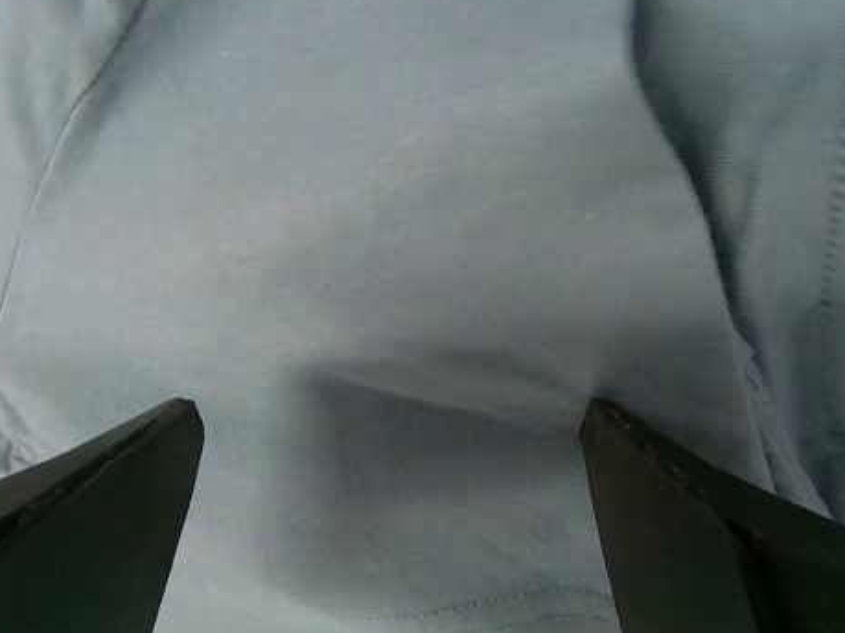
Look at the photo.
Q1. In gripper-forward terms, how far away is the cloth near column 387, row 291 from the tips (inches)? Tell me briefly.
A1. 0.8 inches more.

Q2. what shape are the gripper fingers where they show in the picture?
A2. they look like wedges that taper to rounded tips.

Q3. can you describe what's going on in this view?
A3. the camera is looking down closely at soft fabric with folds, seams and some stitching, possibly a piece of clothing. two dark gripper fingers poke in from the bottom corners, and nothing is clearly held between them.

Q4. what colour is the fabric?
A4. a pale bluish grey

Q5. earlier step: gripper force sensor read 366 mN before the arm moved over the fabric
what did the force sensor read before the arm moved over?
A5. it read 366 mN.

